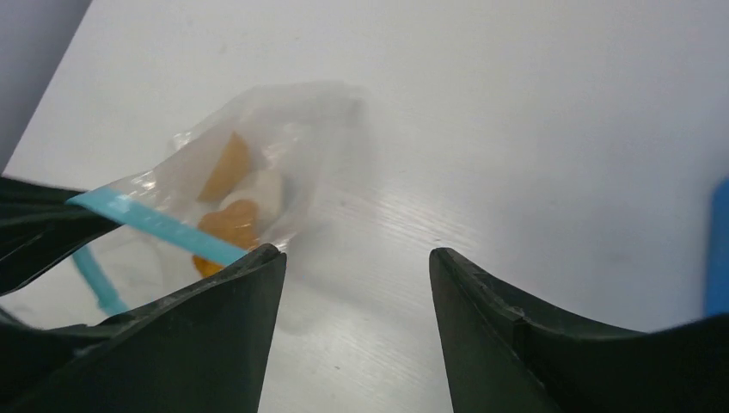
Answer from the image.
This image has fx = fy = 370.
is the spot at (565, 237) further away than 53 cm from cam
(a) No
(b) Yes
(a) No
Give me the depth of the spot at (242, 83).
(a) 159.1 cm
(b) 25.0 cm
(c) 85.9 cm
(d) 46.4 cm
(d) 46.4 cm
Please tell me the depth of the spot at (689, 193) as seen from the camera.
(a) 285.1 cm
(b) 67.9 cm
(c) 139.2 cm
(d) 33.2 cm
(d) 33.2 cm
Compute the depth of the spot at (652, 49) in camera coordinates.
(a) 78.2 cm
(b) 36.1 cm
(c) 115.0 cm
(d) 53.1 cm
(b) 36.1 cm
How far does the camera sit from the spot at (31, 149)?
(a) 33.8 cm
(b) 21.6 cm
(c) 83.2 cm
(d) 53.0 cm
(d) 53.0 cm
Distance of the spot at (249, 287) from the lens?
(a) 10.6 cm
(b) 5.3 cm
(a) 10.6 cm
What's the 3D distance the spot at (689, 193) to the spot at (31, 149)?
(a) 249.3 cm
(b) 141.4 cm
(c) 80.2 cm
(c) 80.2 cm
